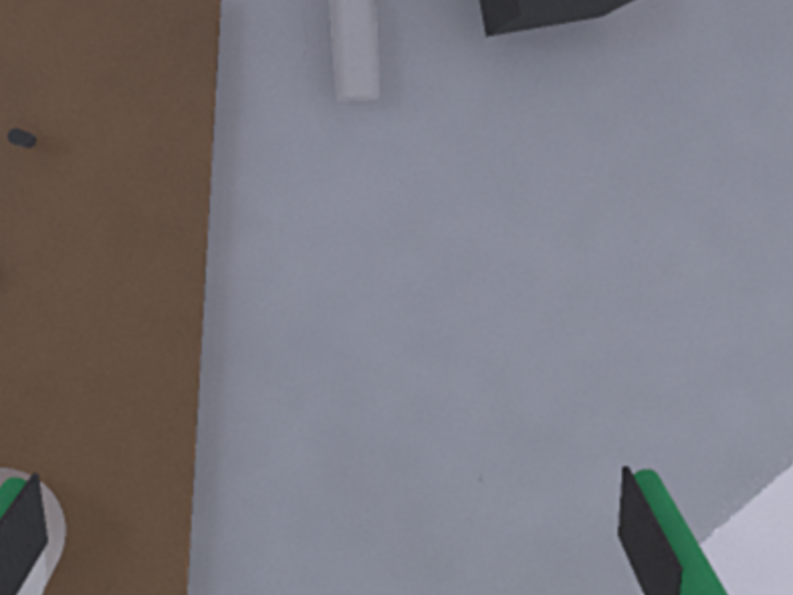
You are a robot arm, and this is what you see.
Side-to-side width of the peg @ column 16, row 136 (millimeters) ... 4
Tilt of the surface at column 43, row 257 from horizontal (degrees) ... 0
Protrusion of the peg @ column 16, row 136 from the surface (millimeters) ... 13
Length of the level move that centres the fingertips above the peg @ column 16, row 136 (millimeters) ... 99
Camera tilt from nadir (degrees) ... 13
